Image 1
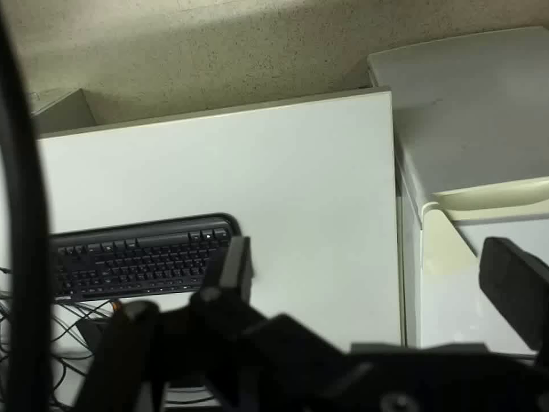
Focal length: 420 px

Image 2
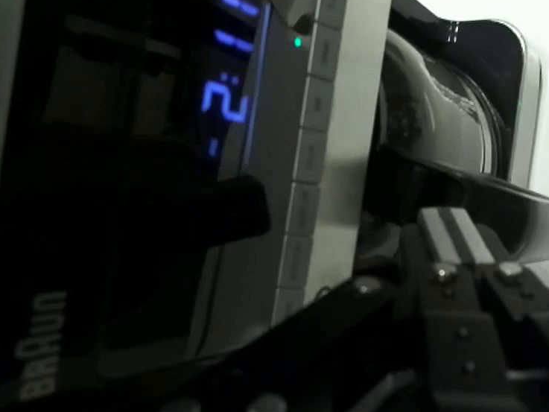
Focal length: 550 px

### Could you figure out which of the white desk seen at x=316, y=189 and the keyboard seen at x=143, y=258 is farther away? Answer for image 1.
the keyboard

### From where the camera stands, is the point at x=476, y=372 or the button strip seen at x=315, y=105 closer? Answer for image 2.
the point at x=476, y=372

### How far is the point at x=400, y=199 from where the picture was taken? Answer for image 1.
70 centimeters

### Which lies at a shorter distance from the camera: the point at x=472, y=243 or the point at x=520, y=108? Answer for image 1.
the point at x=472, y=243

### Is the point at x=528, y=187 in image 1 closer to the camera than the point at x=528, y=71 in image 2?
no

